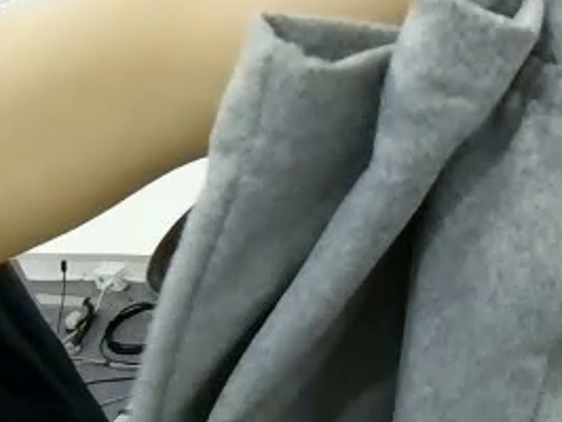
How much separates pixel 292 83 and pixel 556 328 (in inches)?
2.19

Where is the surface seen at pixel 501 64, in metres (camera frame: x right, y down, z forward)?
(0.033, -0.021, 0.108)

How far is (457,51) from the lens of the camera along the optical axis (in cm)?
10.6

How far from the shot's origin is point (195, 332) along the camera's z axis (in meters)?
0.121

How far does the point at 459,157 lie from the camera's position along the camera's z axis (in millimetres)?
117

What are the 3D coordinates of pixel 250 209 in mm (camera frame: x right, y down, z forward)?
(-5, 0, 115)

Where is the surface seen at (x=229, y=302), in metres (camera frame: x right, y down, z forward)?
(-0.008, 0.015, 0.121)

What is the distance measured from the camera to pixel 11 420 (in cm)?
58.3

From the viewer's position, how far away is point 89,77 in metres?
0.188

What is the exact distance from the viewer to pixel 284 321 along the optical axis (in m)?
0.119

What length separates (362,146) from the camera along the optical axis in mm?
117

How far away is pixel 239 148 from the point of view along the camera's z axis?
0.111 metres

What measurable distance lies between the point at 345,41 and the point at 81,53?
9.9 cm

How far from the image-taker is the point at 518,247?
0.374ft
